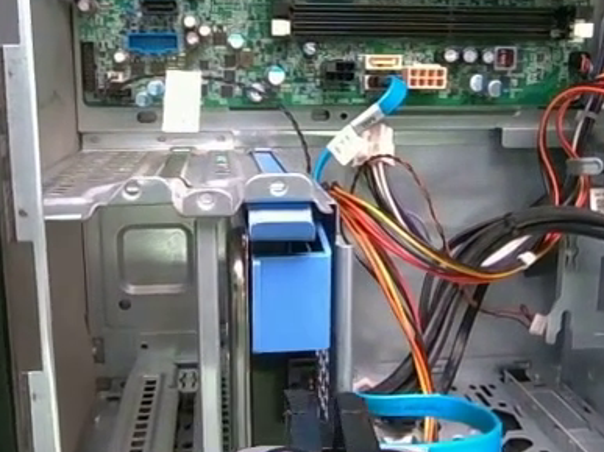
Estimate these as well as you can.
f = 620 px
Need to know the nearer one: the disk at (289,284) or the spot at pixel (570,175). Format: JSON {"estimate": "disk at (289,284)"}
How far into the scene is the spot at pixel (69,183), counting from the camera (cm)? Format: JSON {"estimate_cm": 18.7}
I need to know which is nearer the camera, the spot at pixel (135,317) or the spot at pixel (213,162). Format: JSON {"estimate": "spot at pixel (213,162)"}
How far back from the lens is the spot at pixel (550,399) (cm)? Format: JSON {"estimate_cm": 33.4}
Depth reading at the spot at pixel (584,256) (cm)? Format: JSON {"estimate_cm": 28.4}
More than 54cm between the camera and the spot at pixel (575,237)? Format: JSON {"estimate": false}
